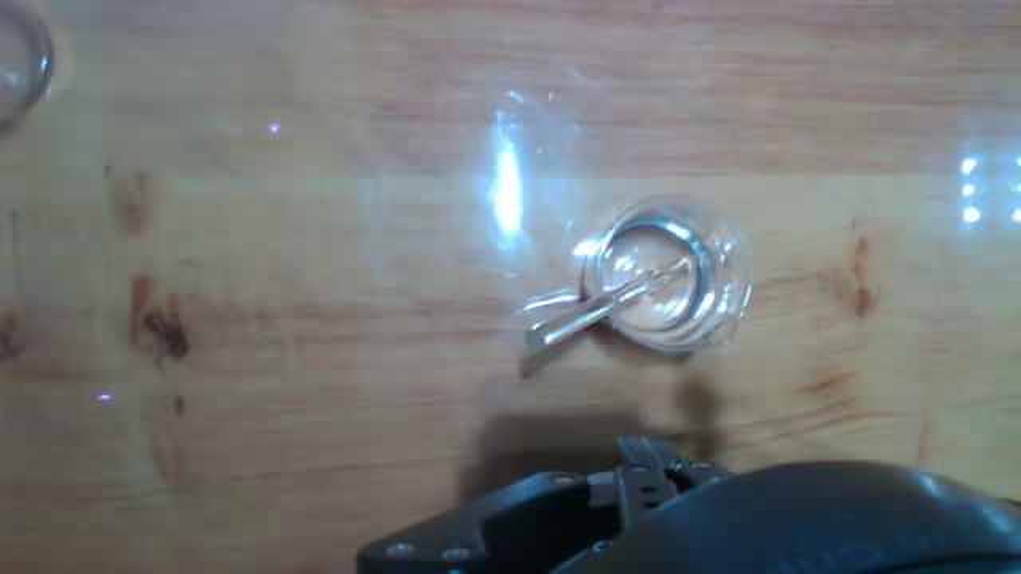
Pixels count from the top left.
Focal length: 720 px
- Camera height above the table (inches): 18.4
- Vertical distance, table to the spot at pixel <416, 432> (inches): 0.0
